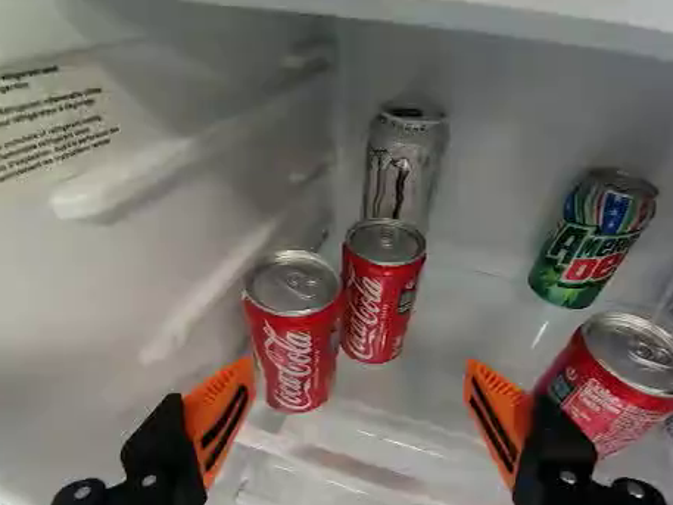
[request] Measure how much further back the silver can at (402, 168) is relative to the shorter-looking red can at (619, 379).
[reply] 0.136 metres
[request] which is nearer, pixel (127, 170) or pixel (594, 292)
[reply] Pixel (127, 170)
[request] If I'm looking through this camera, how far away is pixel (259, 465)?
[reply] 0.371 metres
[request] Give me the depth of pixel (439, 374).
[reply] 0.446 metres
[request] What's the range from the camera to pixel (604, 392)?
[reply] 0.156 metres
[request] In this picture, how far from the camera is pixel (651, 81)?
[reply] 0.280 metres
